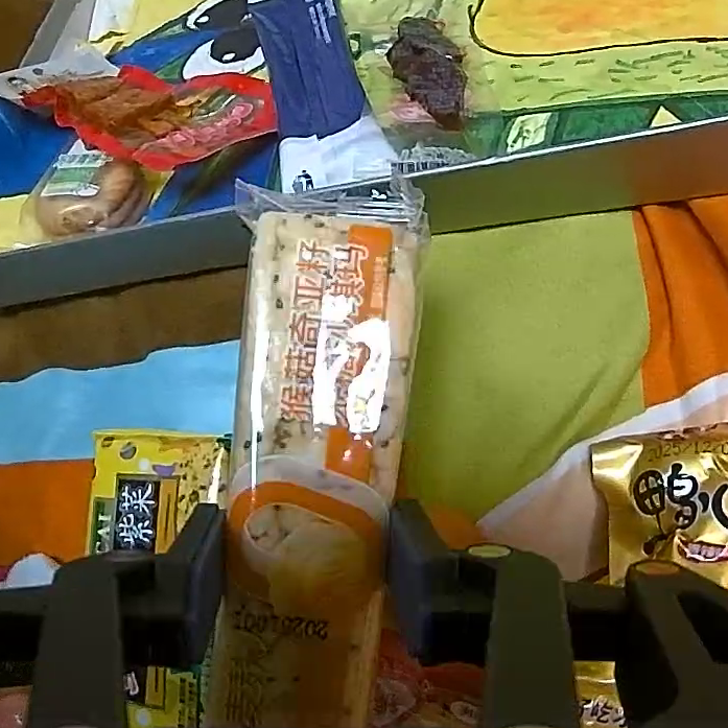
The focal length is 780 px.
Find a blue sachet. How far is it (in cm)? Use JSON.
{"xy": [314, 80], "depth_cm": 29.8}
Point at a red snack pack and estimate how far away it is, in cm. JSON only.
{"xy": [153, 112], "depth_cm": 33.0}
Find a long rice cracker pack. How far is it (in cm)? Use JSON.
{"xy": [325, 362], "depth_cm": 14.0}
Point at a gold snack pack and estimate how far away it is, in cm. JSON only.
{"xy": [701, 509], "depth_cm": 18.0}
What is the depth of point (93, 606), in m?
0.08
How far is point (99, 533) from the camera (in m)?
0.24
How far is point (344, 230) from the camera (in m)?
0.14
